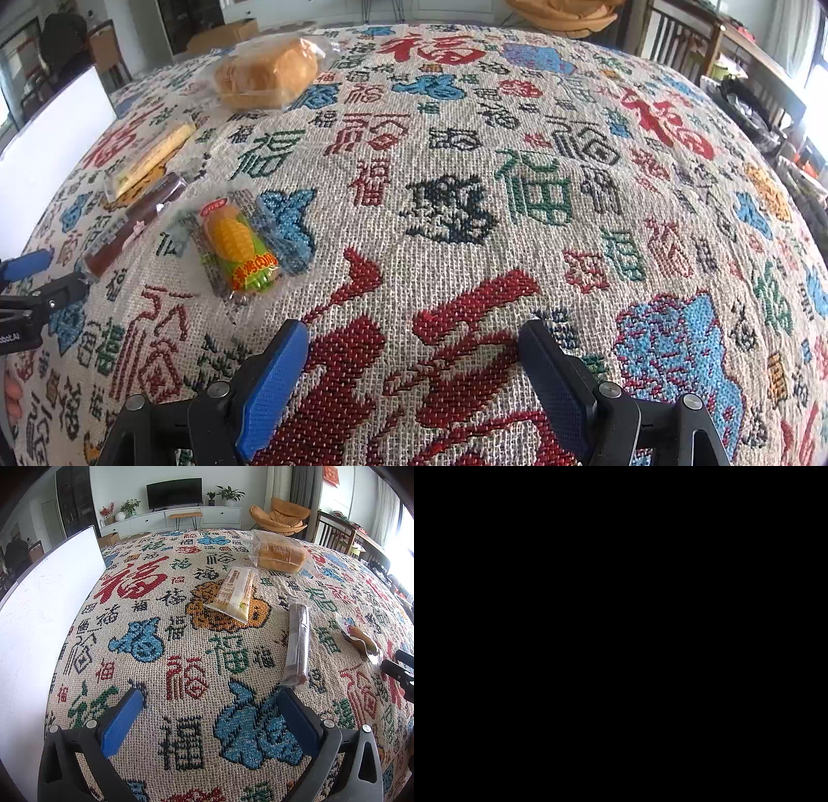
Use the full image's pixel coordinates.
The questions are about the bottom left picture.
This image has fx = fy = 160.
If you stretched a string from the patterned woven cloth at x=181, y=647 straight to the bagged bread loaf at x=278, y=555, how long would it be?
Best guess: 18.4 centimeters.

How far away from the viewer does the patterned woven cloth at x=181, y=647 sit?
13.5 centimeters, roughly.

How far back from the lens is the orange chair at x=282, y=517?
139.3 centimeters from the camera.

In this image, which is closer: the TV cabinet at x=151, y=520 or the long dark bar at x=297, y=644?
The long dark bar, by the look of it.

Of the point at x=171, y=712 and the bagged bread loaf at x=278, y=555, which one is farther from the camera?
It's the bagged bread loaf at x=278, y=555.

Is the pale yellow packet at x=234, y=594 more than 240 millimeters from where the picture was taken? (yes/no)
No

